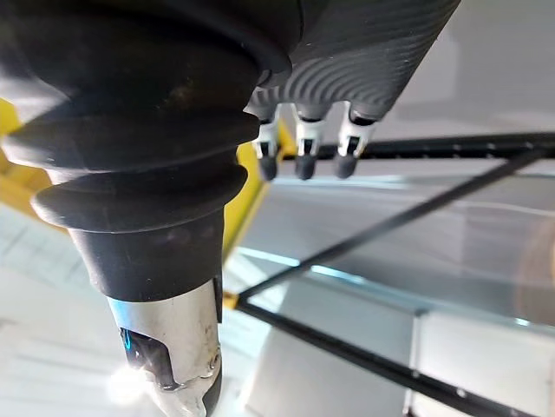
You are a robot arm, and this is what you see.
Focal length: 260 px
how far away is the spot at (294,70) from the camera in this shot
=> I'd say 76 mm.
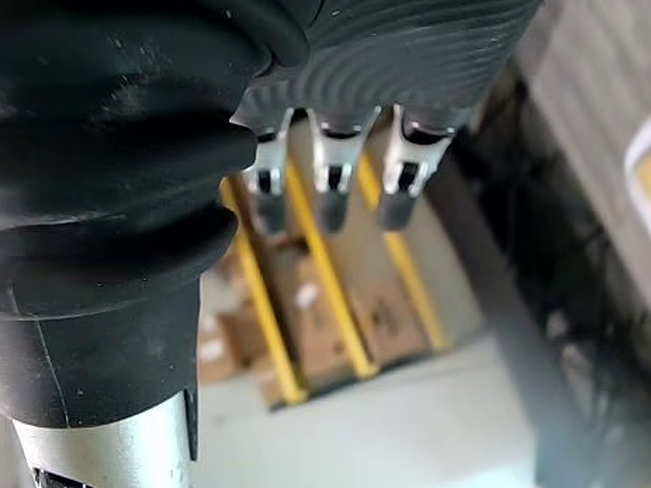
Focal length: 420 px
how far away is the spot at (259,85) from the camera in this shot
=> I'd say 75 mm.
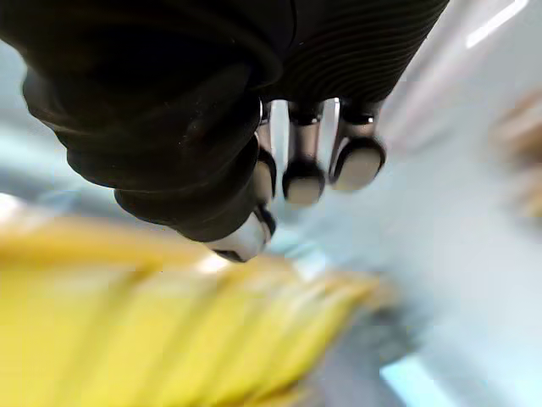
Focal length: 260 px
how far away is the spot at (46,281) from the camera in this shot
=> I'd say 184 mm.
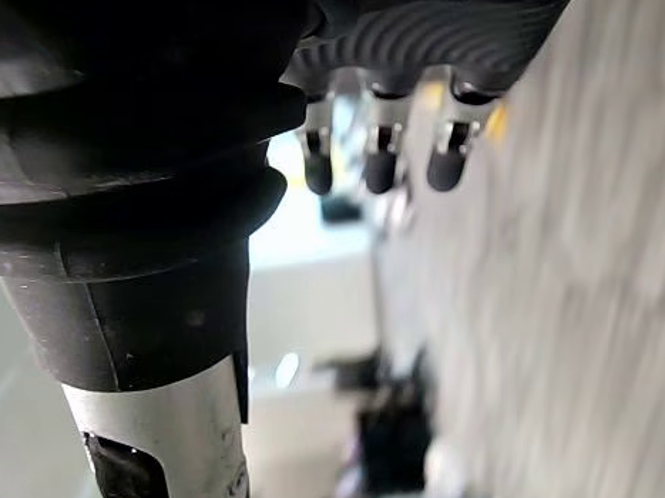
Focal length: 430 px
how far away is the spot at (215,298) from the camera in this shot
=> I'd say 71 mm.
